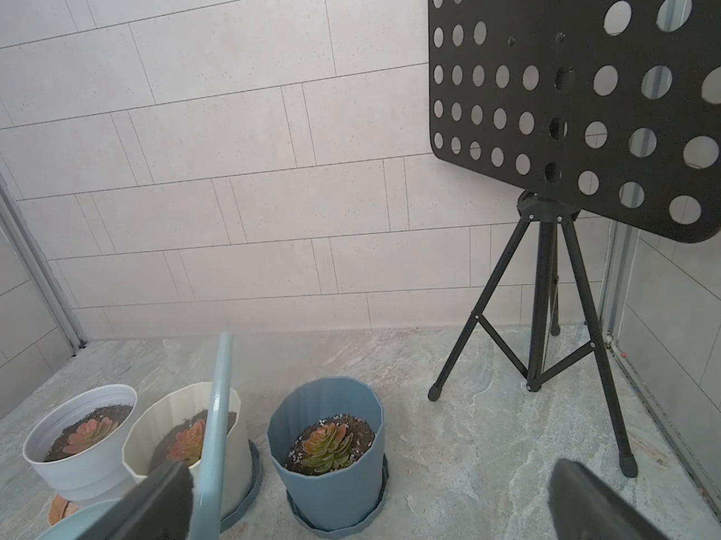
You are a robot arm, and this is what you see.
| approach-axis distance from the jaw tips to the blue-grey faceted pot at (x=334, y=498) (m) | 0.19 |
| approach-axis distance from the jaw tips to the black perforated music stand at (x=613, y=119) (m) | 0.29 |
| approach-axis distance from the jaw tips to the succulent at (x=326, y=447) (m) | 0.25 |
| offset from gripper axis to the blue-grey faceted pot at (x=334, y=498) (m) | 0.04 to the left, 0.30 down |
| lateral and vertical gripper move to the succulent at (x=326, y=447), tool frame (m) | 0.05 to the left, 0.30 down |
